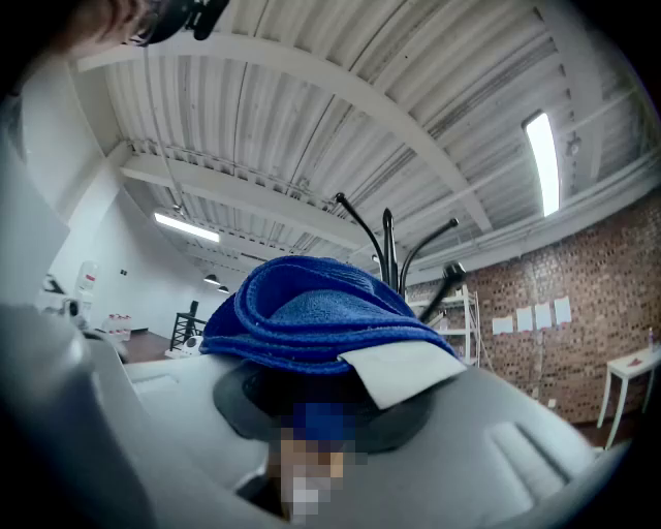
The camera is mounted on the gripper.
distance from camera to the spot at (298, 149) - 130.3 centimetres.
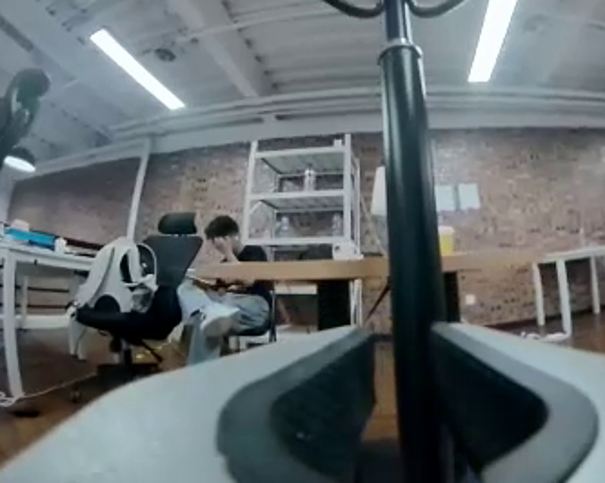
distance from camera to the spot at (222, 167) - 334.3 centimetres.
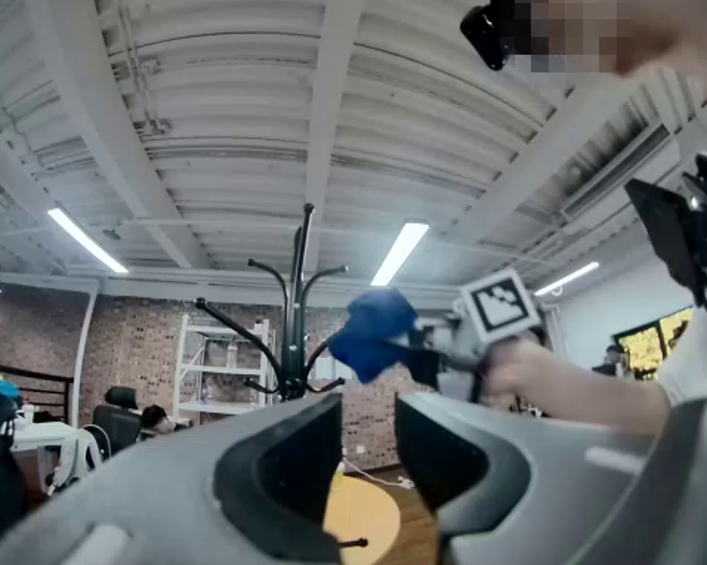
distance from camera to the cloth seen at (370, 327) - 24.8 centimetres.
